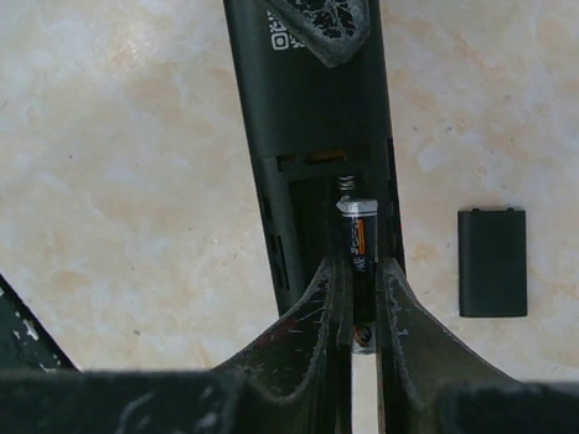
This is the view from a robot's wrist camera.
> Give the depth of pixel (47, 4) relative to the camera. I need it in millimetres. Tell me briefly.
From the lens, pixel (47, 4) is about 335 millimetres away.
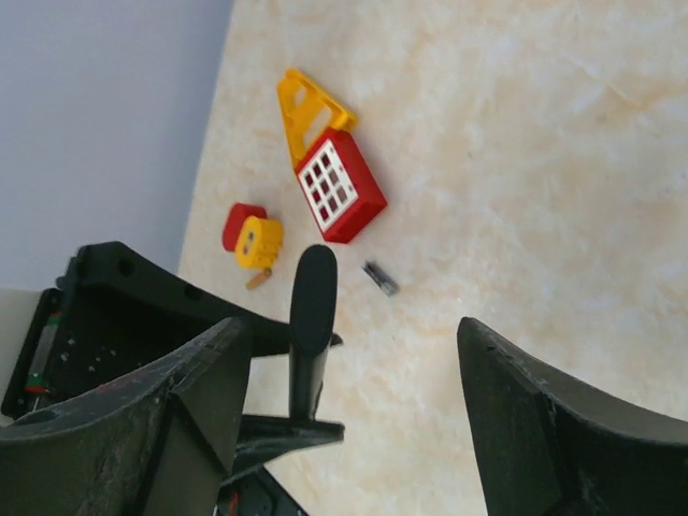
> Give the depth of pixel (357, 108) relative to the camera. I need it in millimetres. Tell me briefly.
From the lens, pixel (357, 108) is about 477 millimetres away.
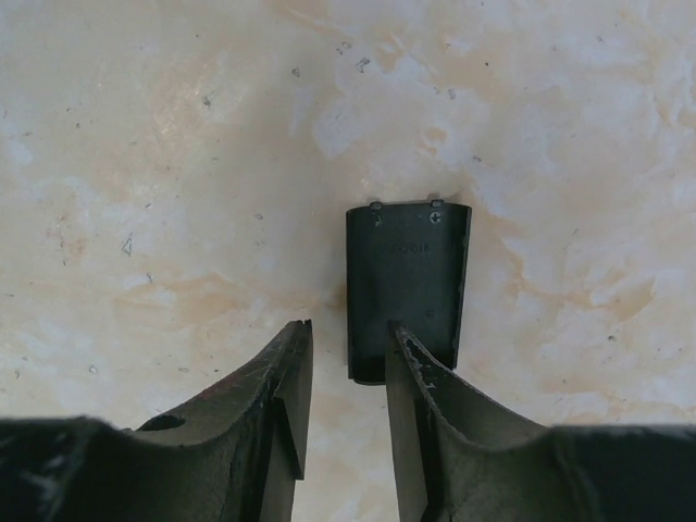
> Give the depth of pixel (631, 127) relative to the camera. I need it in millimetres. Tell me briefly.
From the lens, pixel (631, 127) is about 154 millimetres away.
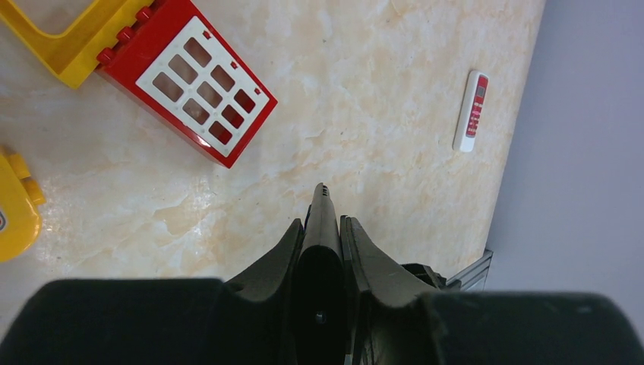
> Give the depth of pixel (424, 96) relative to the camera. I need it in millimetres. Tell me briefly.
From the lens, pixel (424, 96) is about 458 millimetres away.
